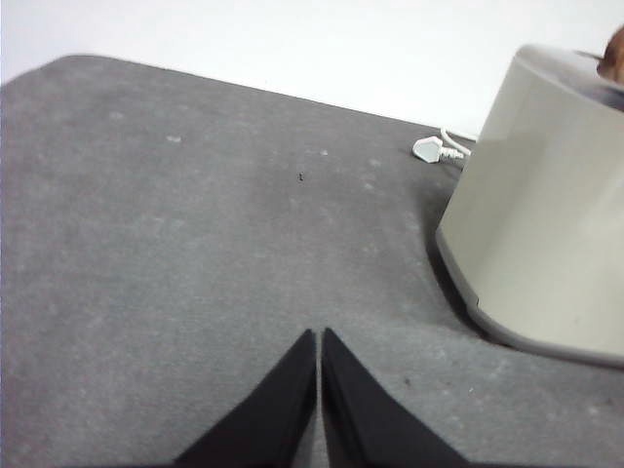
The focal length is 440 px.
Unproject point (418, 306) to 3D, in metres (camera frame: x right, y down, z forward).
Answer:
(0.076, 0.055, 0.340)

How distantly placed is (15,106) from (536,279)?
520 mm

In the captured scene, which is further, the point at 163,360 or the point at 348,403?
the point at 163,360

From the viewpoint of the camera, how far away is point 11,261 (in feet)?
0.937

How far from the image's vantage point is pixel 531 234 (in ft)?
0.901

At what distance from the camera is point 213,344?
267mm

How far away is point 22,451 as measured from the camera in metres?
0.194

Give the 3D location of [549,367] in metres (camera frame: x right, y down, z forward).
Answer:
(0.164, 0.094, 0.317)

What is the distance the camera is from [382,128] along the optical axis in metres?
0.680

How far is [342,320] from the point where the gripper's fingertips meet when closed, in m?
0.189

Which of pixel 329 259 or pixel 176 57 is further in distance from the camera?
pixel 176 57

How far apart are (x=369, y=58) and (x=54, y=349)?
23.58 inches

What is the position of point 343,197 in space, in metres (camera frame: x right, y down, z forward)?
(0.025, -0.039, 0.463)

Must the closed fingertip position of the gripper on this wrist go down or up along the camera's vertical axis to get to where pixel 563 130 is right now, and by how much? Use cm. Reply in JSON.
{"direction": "up", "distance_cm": 8.8}

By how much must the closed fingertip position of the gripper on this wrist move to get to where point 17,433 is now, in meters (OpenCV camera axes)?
(-0.138, 0.060, 0.076)

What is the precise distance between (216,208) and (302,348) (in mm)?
302

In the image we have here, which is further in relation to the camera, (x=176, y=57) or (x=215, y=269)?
(x=176, y=57)

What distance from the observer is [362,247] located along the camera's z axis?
39.1 centimetres

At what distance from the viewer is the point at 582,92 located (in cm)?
24.0

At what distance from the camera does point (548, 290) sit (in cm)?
28.0

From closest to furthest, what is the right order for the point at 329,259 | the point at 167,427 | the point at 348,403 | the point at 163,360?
1. the point at 348,403
2. the point at 167,427
3. the point at 163,360
4. the point at 329,259

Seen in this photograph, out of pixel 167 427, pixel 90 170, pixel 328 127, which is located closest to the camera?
pixel 167 427

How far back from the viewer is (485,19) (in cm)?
65.9

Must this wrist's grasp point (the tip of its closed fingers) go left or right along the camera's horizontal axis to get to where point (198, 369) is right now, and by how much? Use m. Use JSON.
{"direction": "left", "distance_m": 0.069}

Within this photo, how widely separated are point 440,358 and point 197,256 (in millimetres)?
188

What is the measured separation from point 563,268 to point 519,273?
0.025 metres

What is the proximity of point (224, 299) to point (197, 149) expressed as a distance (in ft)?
0.768
